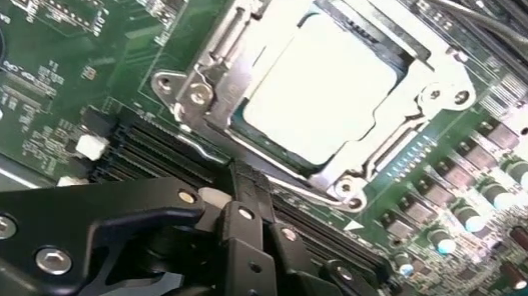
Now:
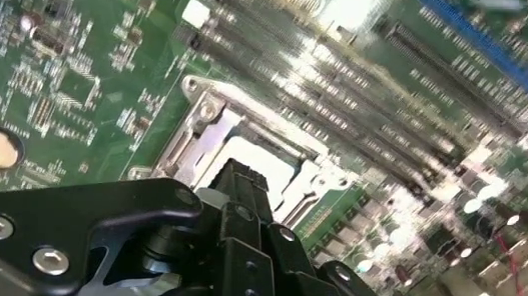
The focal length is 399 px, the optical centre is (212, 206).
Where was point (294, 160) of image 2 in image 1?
[397, 59]
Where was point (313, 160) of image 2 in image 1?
[425, 61]
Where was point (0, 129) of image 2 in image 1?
out of view
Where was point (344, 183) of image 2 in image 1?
[464, 100]
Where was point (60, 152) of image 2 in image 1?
[55, 48]
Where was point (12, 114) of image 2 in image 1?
out of view
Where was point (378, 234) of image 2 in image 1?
[496, 180]
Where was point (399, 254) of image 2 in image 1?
[520, 210]
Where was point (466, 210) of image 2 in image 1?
out of view
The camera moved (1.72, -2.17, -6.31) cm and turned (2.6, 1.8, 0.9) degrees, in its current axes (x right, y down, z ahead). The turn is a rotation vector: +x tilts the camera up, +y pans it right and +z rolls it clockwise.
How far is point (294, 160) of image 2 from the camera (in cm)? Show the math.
In image 1: (397, 59)
Lens distortion: small
Without the rotation = (397, 59) rotated by (-2.6, -1.8, -0.9) degrees = (377, 78)
Disparity in x = 377 − 294 = 83 px
Pixels from centre = 377 − 212 = 165 px
Depth = (focal length × move right − pixels from centre × move ahead) ÷ disparity = (399 × 1.72 − 165 × (-6.31)) ÷ 83 = (686.28 − (-1041.15)) ÷ 83 = 1727.43 ÷ 83 = 20.8 cm
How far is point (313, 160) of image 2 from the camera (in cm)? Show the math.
In image 1: (425, 61)
Lens distortion: small
Without the rotation = (425, 61) rotated by (-2.6, -1.8, -0.9) degrees = (404, 80)
Disparity in x = 404 − 313 = 91 px
Pixels from centre = 404 − 212 = 192 px
Depth = (focal length × move right − pixels from centre × move ahead) ÷ disparity = (399 × 1.72 − 192 × (-6.31)) ÷ 91 = (686.28 − (-1211.52)) ÷ 91 = 1897.8 ÷ 91 = 20.9 cm
